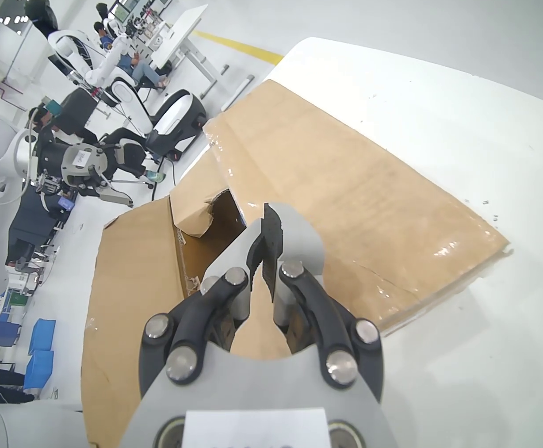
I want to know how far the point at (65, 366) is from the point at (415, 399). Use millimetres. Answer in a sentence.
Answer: Measured point to point, the point at (65, 366) and the point at (415, 399) are 3285 millimeters apart.
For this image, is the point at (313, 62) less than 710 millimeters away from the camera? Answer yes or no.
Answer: Yes
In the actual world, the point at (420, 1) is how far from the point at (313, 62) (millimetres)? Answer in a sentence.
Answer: distance from the point at (420, 1) to the point at (313, 62) is roughly 1421 millimeters
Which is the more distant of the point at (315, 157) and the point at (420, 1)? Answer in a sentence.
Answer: Seen from the camera, of the point at (315, 157) and the point at (420, 1) the further one is the point at (420, 1).
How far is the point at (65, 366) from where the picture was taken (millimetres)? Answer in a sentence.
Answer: The range from the camera to the point at (65, 366) is 2050 millimeters.
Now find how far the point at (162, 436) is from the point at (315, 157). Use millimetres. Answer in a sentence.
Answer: As the crow flies, the point at (315, 157) to the point at (162, 436) is 184 millimeters.
